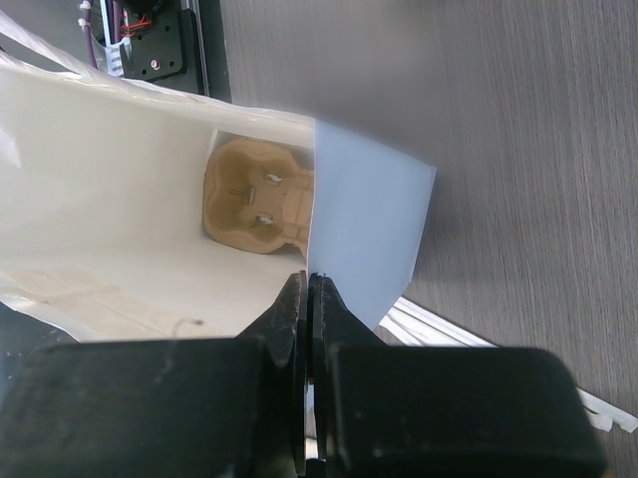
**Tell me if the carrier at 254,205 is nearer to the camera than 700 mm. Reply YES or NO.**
YES

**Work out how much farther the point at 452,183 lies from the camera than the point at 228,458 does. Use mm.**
about 337 mm

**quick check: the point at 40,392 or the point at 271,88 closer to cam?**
the point at 40,392

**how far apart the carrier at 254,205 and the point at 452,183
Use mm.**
about 189 mm

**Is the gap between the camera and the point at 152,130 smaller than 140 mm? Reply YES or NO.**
NO

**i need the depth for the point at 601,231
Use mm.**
about 332 mm

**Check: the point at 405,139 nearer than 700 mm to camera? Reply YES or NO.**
YES

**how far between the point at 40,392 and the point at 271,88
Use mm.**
about 424 mm

